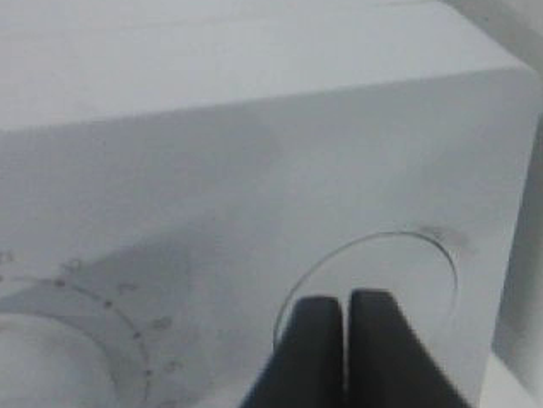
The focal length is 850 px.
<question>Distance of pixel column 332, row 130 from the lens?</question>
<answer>~12.7 cm</answer>
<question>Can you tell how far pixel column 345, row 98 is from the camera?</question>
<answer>~12.6 cm</answer>
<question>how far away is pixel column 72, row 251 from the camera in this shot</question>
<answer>~12.1 cm</answer>
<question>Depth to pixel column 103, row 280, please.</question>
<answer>~12.6 cm</answer>
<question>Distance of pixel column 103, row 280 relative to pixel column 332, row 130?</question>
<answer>~4.0 cm</answer>
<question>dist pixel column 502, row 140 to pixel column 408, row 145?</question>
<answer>~1.8 cm</answer>
